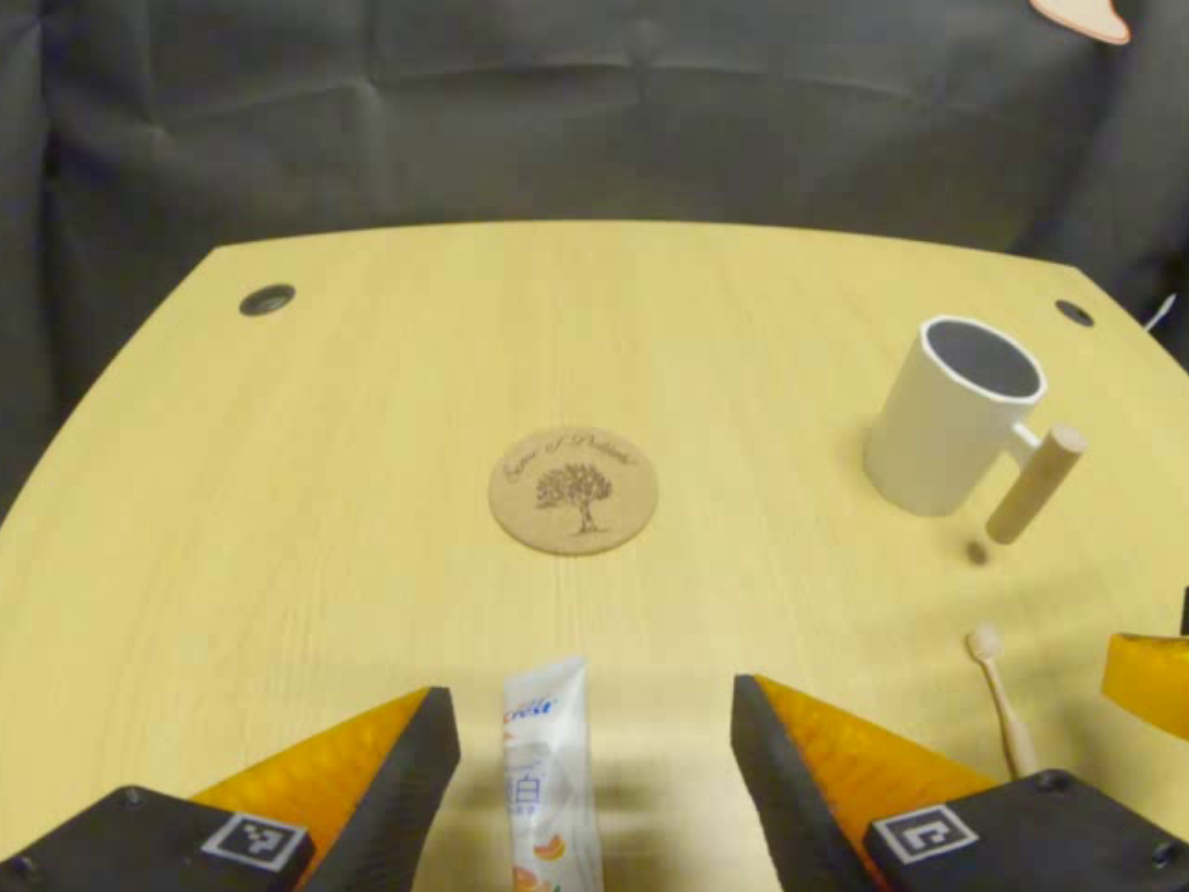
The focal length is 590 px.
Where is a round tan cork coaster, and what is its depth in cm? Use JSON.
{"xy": [570, 492], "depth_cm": 36.6}
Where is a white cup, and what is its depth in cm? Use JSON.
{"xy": [965, 397], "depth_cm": 28.3}
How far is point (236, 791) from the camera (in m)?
0.082
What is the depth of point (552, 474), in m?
0.377
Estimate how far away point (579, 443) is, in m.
0.402
